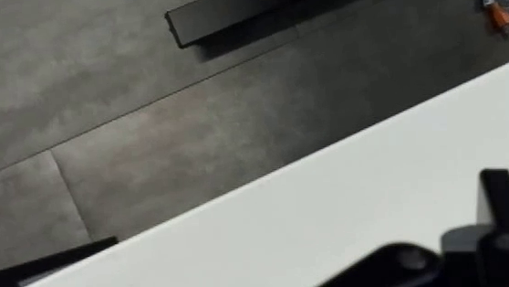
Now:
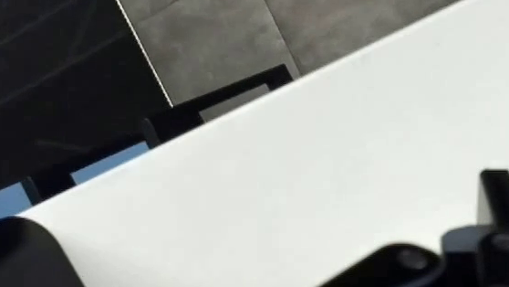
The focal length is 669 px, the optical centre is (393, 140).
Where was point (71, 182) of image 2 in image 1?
out of view
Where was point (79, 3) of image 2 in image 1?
out of view
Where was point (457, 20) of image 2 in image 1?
[345, 153]
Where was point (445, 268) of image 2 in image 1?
on the gripper
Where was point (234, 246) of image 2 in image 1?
out of view
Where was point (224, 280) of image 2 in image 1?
out of view
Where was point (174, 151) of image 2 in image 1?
out of view
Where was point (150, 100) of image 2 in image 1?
out of view
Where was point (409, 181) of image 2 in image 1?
out of view
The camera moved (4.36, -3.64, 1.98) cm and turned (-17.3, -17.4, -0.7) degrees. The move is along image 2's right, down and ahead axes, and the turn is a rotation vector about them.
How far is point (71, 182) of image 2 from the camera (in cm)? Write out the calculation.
In image 1: out of view, so can't triangulate
Estimated depth ≈ 48.7 cm
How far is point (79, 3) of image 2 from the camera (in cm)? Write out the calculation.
In image 1: out of view, so can't triangulate
Estimated depth ≈ 134.4 cm
